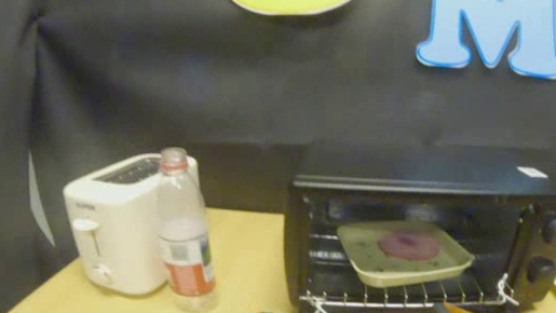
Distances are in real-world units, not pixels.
From the spot at (464,199), how far is the spot at (141,185)? Round it.
Roughly 41 cm.
Taking depth into account, what's the distance between the spot at (134,308) and the spot at (148,300)? Round it.
Roughly 3 cm.
Work out whether the spot at (464,199) or the spot at (134,308) is the more distant one.
The spot at (134,308).
